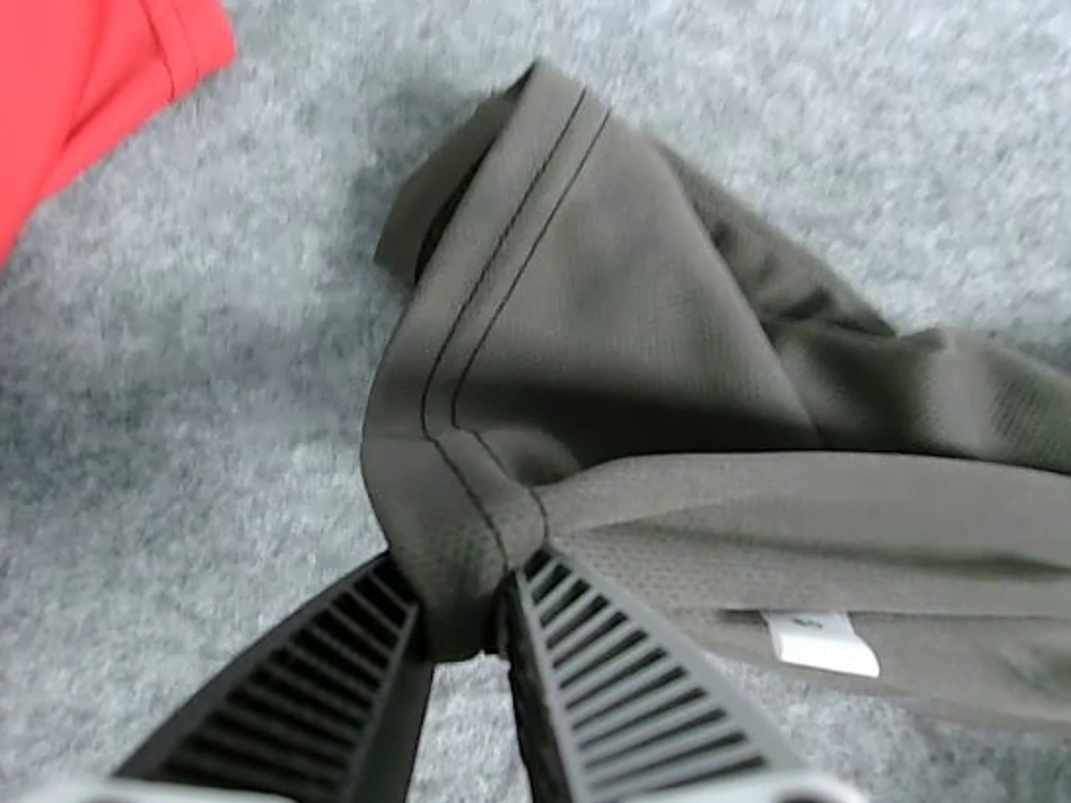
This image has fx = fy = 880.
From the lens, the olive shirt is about 19.0 centimeters away.
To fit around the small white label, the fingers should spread 1.1 centimeters.
